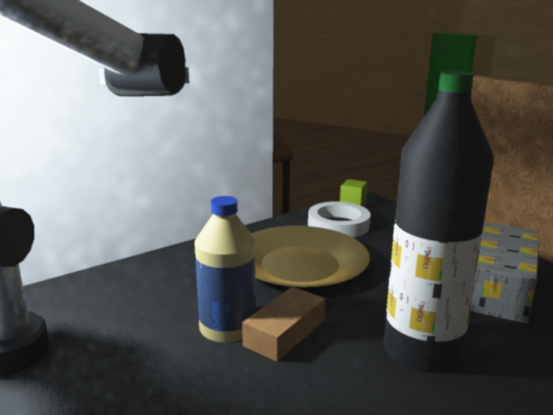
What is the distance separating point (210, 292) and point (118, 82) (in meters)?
0.254

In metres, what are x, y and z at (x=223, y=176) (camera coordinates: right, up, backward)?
(-0.129, 0.075, -1.336)

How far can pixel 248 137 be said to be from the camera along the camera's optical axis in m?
1.344

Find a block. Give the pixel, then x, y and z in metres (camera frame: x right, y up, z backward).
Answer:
[283,323], at (0.008, -0.132, -0.630)

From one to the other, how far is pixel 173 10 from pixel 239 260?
2.359 feet

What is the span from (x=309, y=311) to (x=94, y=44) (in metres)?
0.374

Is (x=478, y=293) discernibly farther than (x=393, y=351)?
Yes

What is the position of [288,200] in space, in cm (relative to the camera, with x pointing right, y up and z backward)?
(4.5, 2.7, -212.7)

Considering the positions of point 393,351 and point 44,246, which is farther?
point 44,246

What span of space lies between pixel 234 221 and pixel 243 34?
2.470 ft

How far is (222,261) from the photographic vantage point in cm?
60.9

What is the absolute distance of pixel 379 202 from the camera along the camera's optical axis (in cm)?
107.5

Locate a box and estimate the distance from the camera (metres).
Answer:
(506, 272), 0.685 metres

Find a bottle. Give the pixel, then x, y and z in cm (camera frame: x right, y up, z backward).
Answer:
(225,272), at (-5.7, -7.3, -61.4)

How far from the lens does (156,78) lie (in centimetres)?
57.4

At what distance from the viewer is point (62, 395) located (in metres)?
0.560

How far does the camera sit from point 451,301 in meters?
0.571

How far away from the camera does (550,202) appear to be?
1161 millimetres

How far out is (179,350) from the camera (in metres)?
0.633

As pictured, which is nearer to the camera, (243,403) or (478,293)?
(243,403)
